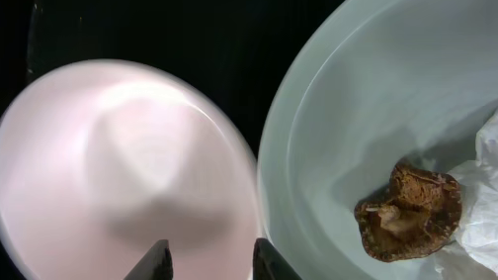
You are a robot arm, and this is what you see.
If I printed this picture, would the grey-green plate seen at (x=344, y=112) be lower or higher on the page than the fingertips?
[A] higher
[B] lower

[A] higher

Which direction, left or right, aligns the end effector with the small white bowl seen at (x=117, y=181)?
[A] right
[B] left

[B] left

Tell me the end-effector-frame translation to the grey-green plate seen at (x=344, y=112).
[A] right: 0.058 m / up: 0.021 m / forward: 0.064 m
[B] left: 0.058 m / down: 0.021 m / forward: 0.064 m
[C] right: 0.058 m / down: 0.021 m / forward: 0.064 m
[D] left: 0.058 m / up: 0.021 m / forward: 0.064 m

[A] right: 0.058 m / up: 0.021 m / forward: 0.064 m

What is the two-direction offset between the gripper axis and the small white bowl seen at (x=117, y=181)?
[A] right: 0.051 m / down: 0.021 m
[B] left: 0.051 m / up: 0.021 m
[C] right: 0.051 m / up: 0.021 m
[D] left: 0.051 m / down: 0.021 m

[D] left: 0.051 m / down: 0.021 m

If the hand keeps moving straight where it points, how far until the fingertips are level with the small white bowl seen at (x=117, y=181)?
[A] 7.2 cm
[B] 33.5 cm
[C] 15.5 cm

[A] 7.2 cm

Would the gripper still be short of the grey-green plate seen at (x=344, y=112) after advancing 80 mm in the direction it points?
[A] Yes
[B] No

[B] No

